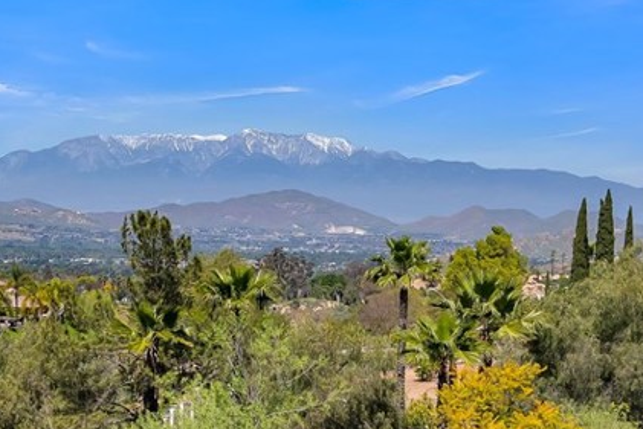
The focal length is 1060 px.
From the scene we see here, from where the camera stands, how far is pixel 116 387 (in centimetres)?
2001

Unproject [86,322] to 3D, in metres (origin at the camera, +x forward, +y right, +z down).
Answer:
(21.25, -4.83, 2.24)

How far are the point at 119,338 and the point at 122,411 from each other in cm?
135

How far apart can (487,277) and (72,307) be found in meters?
8.80

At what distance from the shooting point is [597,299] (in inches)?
1197

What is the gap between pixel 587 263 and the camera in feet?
174

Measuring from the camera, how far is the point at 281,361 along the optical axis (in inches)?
813

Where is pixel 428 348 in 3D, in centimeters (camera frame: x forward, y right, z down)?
(2152, 208, 270)

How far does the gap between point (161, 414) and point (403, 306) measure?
13001 mm

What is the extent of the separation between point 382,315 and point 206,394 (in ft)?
128

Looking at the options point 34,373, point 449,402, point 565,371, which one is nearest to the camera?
point 449,402

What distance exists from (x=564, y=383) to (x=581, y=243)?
24.8 metres

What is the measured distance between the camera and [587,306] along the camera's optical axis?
99.8ft

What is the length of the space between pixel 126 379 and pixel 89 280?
6402 millimetres

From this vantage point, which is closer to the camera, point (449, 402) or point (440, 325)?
point (449, 402)

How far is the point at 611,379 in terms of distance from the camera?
96.8 feet

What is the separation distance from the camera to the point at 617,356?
29.6 m

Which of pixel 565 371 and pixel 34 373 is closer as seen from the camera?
pixel 34 373

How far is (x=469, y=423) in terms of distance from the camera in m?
13.1

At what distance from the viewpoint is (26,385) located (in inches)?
827

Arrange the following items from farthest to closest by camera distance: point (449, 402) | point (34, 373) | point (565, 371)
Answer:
point (565, 371)
point (34, 373)
point (449, 402)

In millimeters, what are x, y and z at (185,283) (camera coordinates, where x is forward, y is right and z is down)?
(19759, -2570, 1305)
